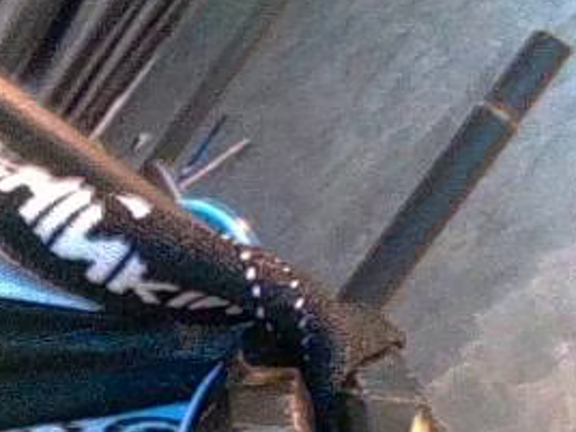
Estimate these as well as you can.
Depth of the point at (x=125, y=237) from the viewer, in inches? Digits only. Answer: 3.8
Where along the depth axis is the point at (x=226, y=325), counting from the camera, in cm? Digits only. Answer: 10.0
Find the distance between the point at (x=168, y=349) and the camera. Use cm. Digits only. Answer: 10.3
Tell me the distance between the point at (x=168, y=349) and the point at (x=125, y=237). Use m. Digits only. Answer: 0.015
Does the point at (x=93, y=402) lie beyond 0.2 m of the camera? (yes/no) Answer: No.
